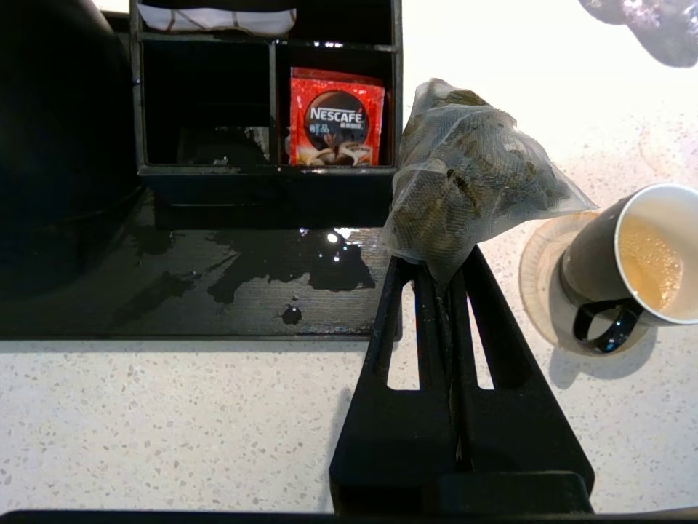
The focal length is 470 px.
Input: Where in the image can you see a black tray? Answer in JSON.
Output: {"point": [147, 291]}
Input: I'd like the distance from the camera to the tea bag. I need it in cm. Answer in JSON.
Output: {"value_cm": 10.8}
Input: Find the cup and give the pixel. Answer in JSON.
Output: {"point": [586, 255]}
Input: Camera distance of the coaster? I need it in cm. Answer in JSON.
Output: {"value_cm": 36.8}
